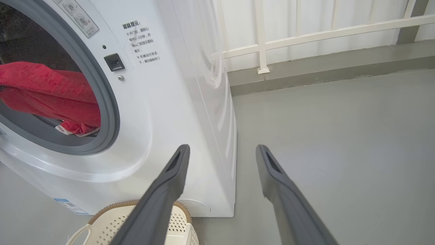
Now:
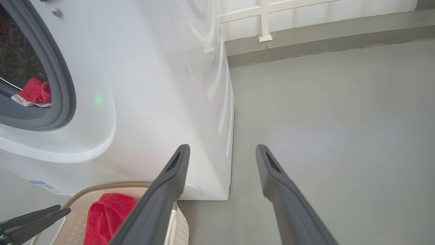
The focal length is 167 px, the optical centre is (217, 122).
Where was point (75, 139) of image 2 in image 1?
[109, 162]
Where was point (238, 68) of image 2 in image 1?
[240, 97]
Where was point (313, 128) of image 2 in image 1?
[307, 152]
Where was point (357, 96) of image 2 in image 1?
[346, 123]
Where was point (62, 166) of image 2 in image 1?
[92, 184]
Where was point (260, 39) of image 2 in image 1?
[259, 72]
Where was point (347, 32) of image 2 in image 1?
[335, 65]
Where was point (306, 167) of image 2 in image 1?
[302, 187]
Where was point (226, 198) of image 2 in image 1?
[232, 214]
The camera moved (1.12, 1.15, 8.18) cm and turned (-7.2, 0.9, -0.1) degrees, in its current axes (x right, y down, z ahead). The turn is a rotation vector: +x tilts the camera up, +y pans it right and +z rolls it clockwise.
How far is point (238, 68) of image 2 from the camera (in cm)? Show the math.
Same point in image 1: (240, 97)
Lens distortion: small
Without the rotation = (240, 97) rotated by (7.2, -0.9, 0.1) degrees = (238, 75)
Disparity in y = 75 - 68 = 7 px, too small to triangulate
Depth by eye ~ 88.4 cm
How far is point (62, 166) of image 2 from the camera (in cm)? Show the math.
Same point in image 1: (92, 184)
Lens distortion: too large to triangulate
Depth by eye ~ 35.6 cm
